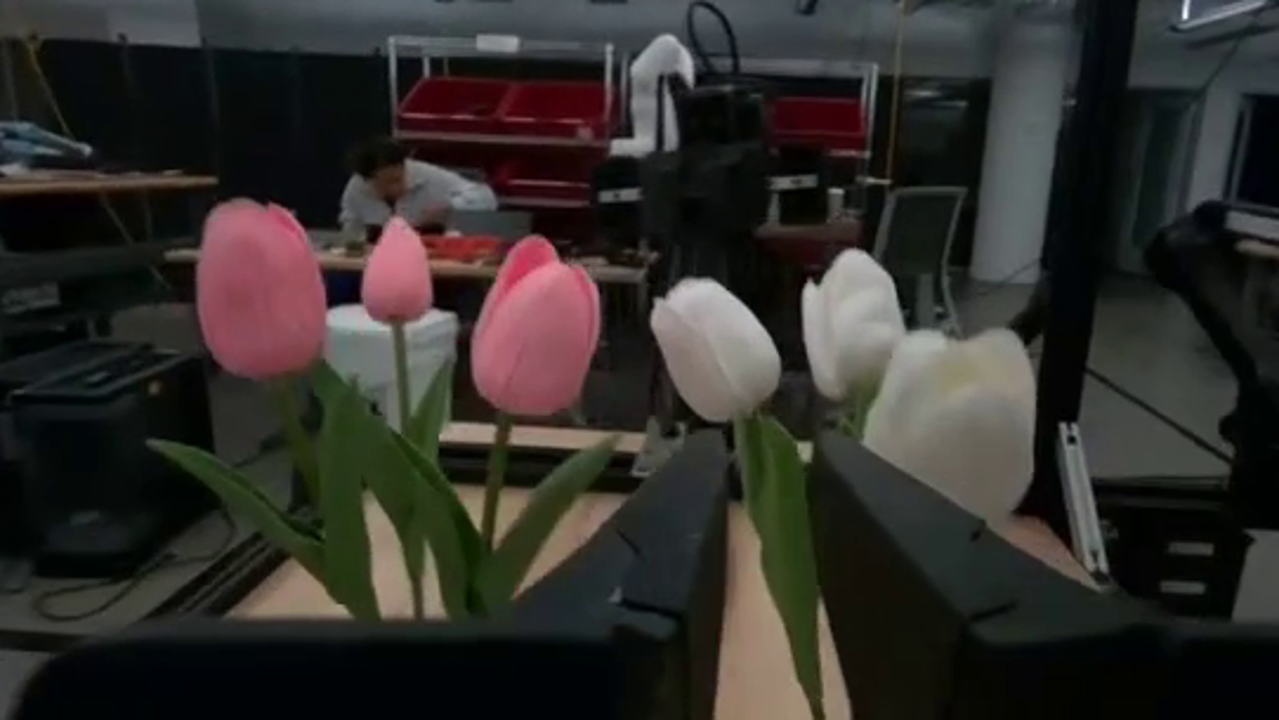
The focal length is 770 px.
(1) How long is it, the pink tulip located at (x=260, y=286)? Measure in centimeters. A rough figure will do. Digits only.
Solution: 5
